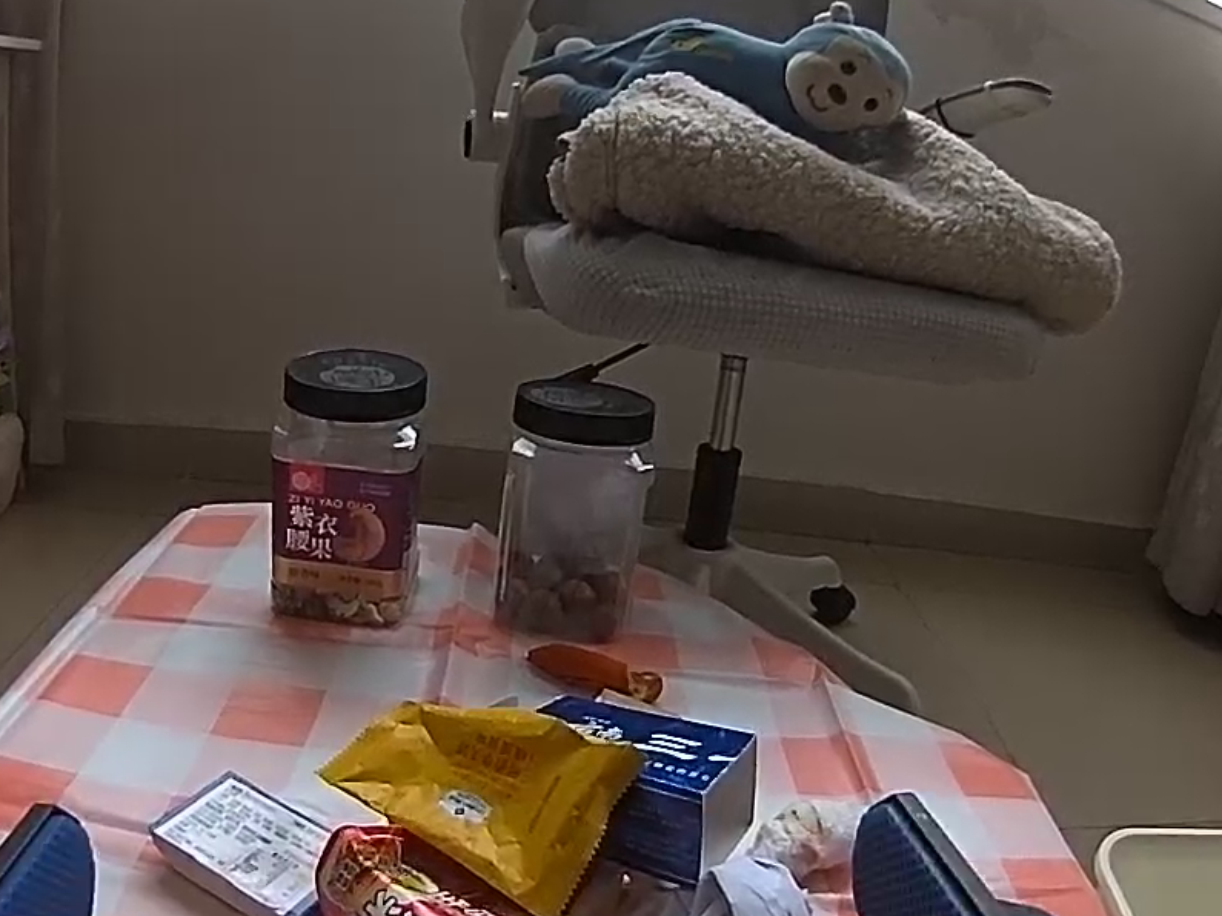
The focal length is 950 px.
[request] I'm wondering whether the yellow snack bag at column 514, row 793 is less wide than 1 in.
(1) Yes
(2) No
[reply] (2) No
